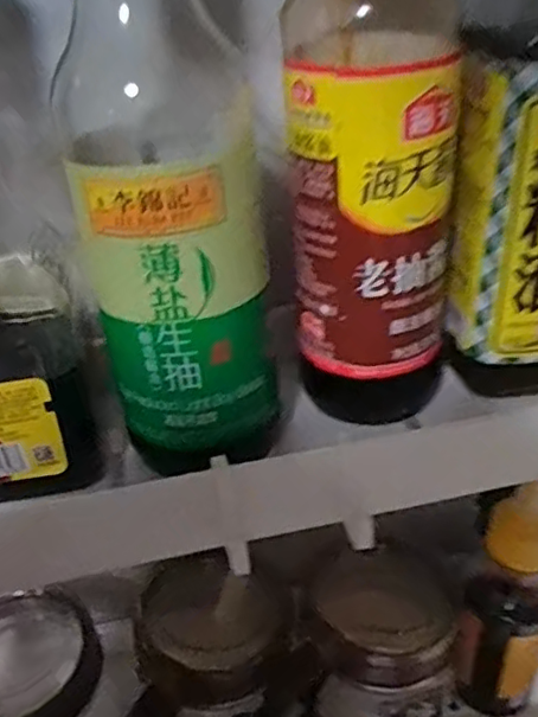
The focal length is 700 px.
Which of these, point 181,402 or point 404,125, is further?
point 181,402

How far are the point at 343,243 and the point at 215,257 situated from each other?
0.055 metres

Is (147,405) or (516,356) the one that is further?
(516,356)

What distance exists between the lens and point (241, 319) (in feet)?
0.815

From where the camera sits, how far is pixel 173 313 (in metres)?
0.234

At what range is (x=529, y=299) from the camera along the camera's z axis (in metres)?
0.281

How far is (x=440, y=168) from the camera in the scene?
9.75 inches

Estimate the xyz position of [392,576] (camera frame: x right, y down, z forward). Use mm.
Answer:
(67, 119, 386)

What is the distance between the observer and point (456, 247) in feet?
0.949

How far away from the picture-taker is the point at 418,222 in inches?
10.09

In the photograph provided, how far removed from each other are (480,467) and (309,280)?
0.321 feet

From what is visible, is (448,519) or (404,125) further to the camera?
(448,519)

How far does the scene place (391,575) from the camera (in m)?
0.386

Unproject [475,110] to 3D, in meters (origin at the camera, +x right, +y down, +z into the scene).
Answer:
(0.076, -0.092, 0.258)

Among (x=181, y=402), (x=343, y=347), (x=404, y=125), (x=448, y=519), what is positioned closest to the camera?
(x=404, y=125)

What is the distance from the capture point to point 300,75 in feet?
0.775

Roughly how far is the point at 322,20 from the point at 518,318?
5.45 inches

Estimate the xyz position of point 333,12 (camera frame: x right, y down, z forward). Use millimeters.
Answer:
(23, -126, 251)

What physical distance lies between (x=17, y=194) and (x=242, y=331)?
4.81 inches

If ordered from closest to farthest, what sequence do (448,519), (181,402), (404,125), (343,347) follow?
(404,125)
(181,402)
(343,347)
(448,519)

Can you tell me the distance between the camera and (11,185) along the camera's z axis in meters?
0.288

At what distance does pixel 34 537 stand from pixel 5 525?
0.011 m

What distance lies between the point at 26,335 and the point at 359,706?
246mm
